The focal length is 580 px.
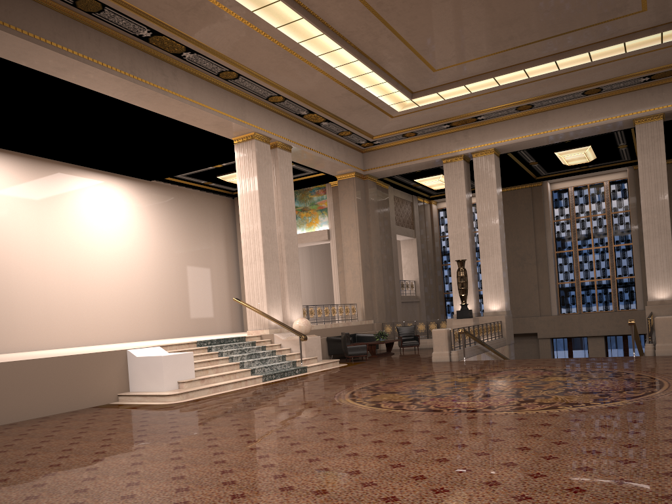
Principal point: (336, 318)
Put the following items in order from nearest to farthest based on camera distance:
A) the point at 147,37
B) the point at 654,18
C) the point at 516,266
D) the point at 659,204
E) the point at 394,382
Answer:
the point at 394,382 < the point at 147,37 < the point at 654,18 < the point at 659,204 < the point at 516,266

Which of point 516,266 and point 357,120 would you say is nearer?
point 357,120

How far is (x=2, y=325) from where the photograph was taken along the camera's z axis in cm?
1493

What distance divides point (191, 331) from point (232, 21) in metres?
11.7

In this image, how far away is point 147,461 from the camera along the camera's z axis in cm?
571

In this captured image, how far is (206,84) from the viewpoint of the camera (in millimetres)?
13712

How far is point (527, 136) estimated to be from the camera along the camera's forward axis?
59.0 feet

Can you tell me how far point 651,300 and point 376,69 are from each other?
1014 centimetres

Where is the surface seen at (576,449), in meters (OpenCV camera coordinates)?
(2.07, 1.13, 4.97)

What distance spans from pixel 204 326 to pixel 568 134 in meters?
13.9

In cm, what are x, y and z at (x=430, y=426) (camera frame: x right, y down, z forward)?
(105, 120, 640)

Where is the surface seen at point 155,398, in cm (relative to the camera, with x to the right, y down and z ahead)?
(-324, 143, 1038)

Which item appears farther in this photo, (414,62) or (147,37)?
(414,62)

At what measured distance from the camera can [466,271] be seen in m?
18.0

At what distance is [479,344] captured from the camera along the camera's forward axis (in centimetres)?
1602

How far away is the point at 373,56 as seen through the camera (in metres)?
13.8

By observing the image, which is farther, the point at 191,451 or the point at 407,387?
the point at 407,387

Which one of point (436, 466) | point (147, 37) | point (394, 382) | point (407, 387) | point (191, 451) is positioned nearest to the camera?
point (436, 466)

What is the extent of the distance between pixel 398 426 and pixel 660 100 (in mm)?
14743

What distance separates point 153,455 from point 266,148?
38.1ft

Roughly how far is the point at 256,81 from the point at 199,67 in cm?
155

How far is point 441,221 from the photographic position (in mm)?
27271

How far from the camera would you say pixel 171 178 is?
2001 cm
